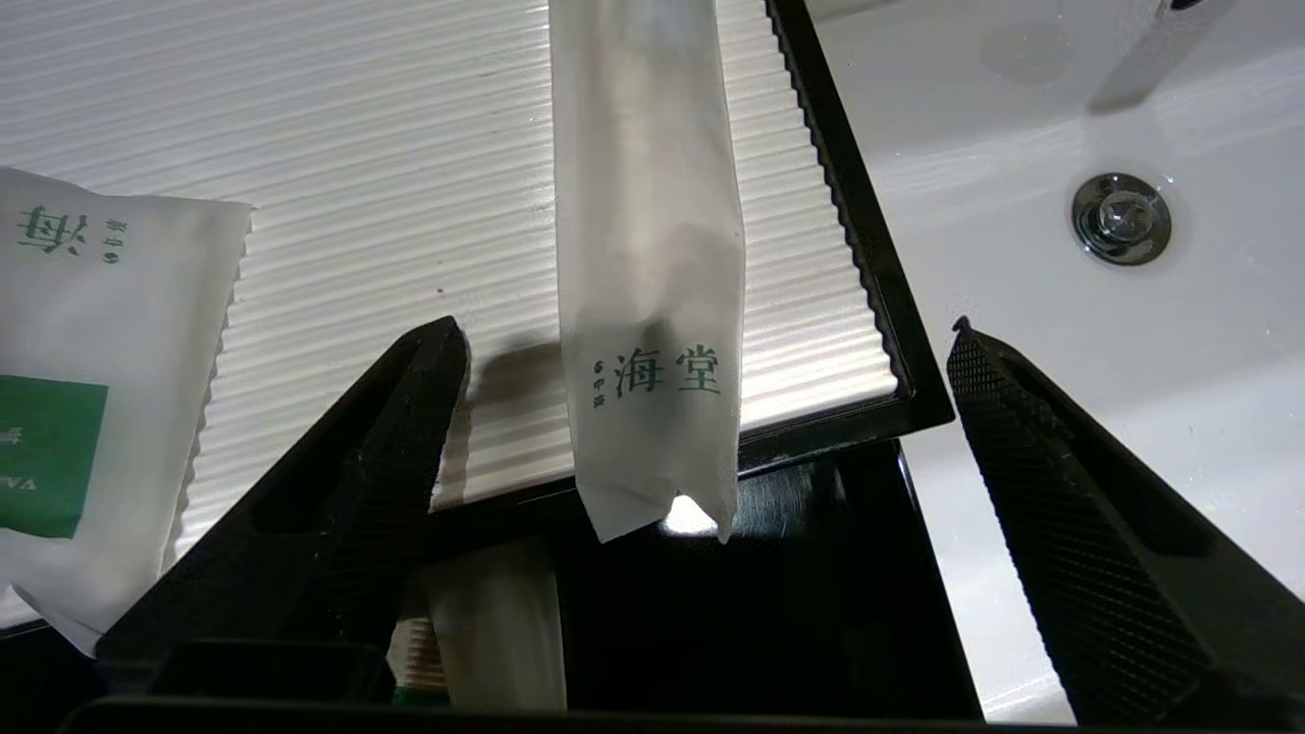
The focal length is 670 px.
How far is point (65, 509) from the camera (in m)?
0.11
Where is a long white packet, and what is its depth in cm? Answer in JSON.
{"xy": [648, 306], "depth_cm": 12.7}
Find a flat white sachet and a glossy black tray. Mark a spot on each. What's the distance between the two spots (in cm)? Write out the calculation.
Flat white sachet: pixel (92, 387), depth ~ 11.4 cm
Glossy black tray: pixel (774, 601), depth ~ 17.4 cm
Difference in the image plane ~ 14.1 cm
Depth difference = 17.4 - 11.4 = 6.0 cm
Total distance = sqrt(difference in the image plane**2 + depth difference**2) = sqrt(14.1**2 + 6.0**2) = 15.3 cm
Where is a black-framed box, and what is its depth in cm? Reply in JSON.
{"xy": [868, 274], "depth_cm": 13.9}
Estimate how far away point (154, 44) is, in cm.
15.4
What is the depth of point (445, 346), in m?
0.11
